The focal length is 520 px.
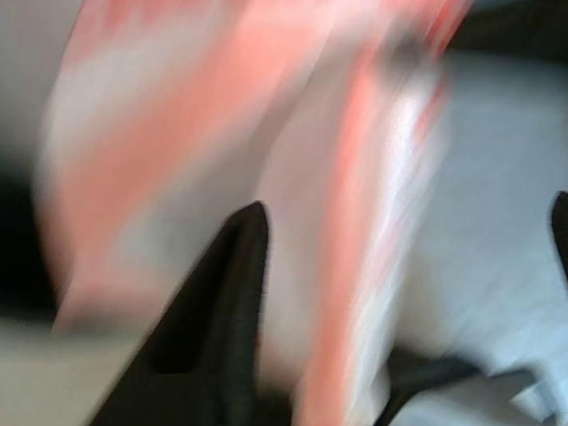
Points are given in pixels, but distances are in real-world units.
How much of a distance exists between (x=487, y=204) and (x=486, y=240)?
2.42 inches

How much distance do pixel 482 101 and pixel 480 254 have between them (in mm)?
245

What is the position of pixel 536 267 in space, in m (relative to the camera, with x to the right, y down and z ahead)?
(0.457, 0.099, 0.885)

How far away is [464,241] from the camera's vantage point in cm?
79.7

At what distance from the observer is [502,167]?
81.5 centimetres

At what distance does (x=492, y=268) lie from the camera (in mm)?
834

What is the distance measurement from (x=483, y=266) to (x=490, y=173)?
0.504 ft

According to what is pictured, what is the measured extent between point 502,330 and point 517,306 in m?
0.055

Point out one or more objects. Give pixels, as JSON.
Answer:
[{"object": "bag", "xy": [340, 326]}]

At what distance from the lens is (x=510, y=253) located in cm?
85.0

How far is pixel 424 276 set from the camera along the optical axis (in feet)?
2.536

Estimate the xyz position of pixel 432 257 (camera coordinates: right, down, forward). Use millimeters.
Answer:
(228, 69, 774)

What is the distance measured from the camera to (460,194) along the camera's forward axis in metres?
0.783

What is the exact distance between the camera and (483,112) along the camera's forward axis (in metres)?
0.784

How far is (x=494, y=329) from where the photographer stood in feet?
2.800
